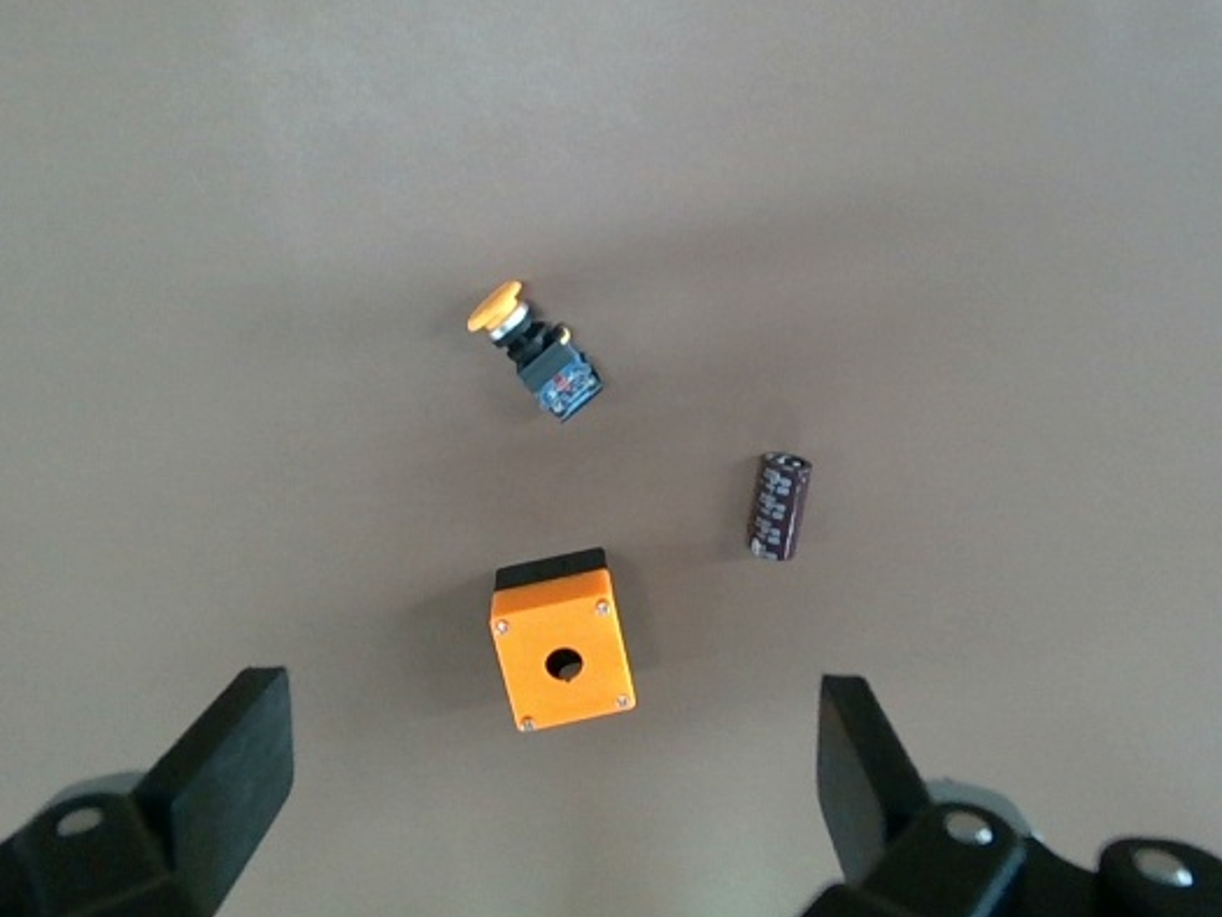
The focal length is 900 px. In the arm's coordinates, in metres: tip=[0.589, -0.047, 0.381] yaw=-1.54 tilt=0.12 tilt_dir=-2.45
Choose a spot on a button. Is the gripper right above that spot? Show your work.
Button: pixel (538, 347)
Spot straight below the gripper: (549, 342)
Offset right in the picture ≈ -0.006 m
Offset up in the picture ≈ -0.004 m
Picture right, in the arm's axes = (cos(yaw), sin(yaw)) = (cos(-1.54), sin(-1.54)) = (0.031, -1.000)
Picture up, in the arm's axes = (-sin(yaw), cos(yaw)) = (1.000, 0.031)
Move = offset right × picture right + offset up × picture up = -0.006 × (0.031, -1.000) + (-0.004) × (1.000, 0.031) = (-0.004, 0.006) m
Goal = tip + move = (0.589, -0.047) + (-0.004, 0.006) = (0.585, -0.041) m
Length of the move = √((-0.004)² + 0.006²) = 0.007 m
Lined up (within 0.02 m)? 0.007 < 0.02, so yes
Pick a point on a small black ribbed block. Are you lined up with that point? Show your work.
Small black ribbed block: pixel (780, 506)
Spot straight below the gripper: (549, 342)
Offset right in the picture ≈ 0.138 m
Offset up in the picture ≈ -0.106 m
Picture right, in the arm's axes = (cos(yaw), sin(yaw)) = (cos(-1.54), sin(-1.54)) = (0.031, -1.000)
Picture up, in the arm's axes = (-sin(yaw), cos(yaw)) = (1.000, 0.031)
Move = offset right × picture right + offset up × picture up = 0.138 × (0.031, -1.000) + (-0.106) × (1.000, 0.031) = (-0.102, -0.141) m
Goal = tip + move = (0.589, -0.047) + (-0.102, -0.141) = (0.487, -0.188) m
Length of the move = √((-0.102)² + (-0.141)²) = 0.174 m
Lined up (within 0.02 m)? 0.174 ≥ 0.02, so no
